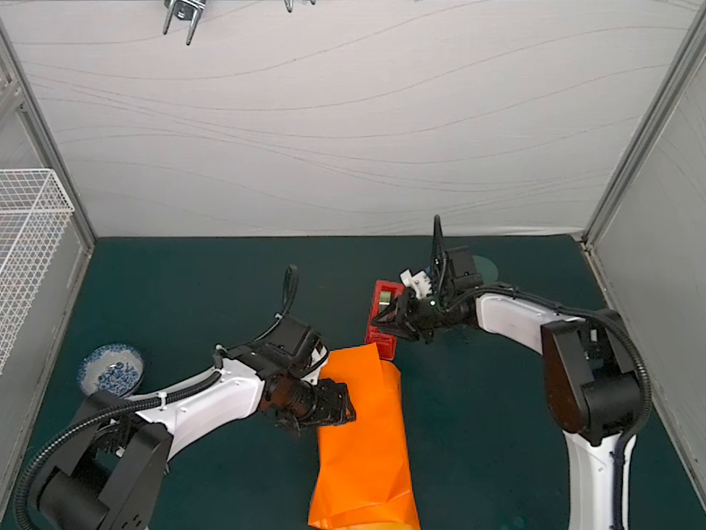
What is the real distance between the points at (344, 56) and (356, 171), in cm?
26.3
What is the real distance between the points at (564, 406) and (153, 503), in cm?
45.0
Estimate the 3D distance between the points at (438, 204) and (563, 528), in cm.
69.5
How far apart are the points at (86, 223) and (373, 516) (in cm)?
90.3
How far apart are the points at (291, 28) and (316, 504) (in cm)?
78.1
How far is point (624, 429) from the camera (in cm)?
60.1
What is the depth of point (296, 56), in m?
0.94
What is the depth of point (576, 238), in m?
1.29
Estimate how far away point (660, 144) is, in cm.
104.9
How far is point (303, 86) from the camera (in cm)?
97.6
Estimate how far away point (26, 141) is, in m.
1.03
